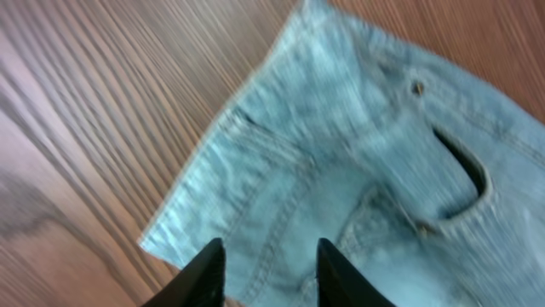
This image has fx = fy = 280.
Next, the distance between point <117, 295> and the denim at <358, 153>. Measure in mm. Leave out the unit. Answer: 206
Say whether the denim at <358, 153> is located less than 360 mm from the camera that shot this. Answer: Yes.
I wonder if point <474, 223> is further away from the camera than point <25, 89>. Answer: Yes.
